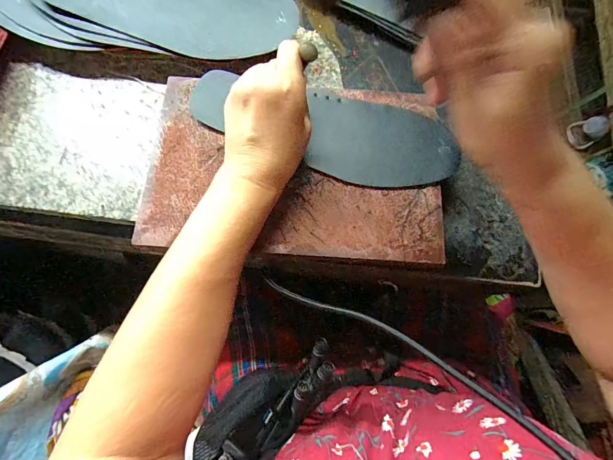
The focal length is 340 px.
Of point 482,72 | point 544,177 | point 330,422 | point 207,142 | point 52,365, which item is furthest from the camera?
point 52,365

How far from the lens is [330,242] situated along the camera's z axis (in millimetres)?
312

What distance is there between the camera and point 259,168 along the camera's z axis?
10.40 inches

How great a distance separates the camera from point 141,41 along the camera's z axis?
0.350 meters

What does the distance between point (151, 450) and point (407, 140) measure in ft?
1.058

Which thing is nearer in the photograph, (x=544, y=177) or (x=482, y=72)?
(x=482, y=72)

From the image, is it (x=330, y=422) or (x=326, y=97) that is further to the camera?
(x=326, y=97)

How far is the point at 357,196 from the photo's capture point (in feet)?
1.066

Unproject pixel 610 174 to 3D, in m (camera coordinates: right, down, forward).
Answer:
(0.792, -0.145, 0.894)

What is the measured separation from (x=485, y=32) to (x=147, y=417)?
0.285 metres

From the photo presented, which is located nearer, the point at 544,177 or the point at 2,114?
the point at 544,177

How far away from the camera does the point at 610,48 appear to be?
2.879ft

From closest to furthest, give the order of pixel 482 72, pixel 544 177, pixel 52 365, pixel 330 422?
pixel 482 72, pixel 544 177, pixel 330 422, pixel 52 365

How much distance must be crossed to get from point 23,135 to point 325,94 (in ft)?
1.034

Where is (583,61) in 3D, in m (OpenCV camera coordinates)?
(0.808, -0.489, 1.001)

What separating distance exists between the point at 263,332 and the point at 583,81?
1.183 meters

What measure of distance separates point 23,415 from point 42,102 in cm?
35.5

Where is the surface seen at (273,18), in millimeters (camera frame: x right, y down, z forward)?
(-34, -218, 354)

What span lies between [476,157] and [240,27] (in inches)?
11.15

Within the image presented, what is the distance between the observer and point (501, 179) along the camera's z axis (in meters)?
0.211

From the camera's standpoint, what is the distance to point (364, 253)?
0.310 meters

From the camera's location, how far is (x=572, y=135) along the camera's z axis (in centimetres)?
102.1

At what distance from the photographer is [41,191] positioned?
13.30 inches
